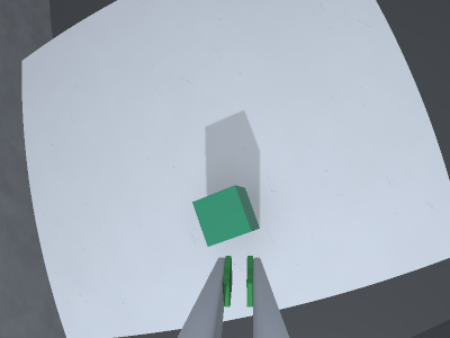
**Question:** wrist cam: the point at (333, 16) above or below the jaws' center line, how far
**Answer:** Estimate: 114 millimeters up.

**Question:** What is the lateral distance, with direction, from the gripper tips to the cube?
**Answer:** Something like 16 millimeters left.

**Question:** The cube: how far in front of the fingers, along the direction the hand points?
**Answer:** Estimated 130 millimeters.

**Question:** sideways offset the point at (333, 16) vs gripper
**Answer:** It comes to 84 millimeters right.

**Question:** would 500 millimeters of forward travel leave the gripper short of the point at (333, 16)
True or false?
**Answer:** False

